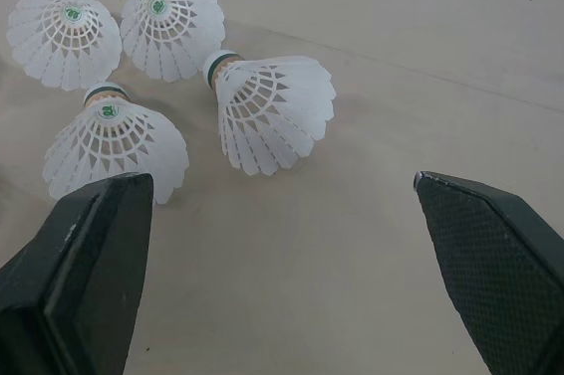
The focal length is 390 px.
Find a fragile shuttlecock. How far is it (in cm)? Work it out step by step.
Position in the image: (275, 101)
Edges: (262, 172), (271, 59)
Apparent span = sqrt((271 - 262)^2 + (172 - 59)^2) = 113 px
True span ≈ 5.9 cm
Depth = focal length * true span / apparent span = 390 * 5.9 / 113 = 20.4 cm
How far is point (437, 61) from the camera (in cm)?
24.8
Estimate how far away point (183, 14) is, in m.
0.246
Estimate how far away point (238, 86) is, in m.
0.204
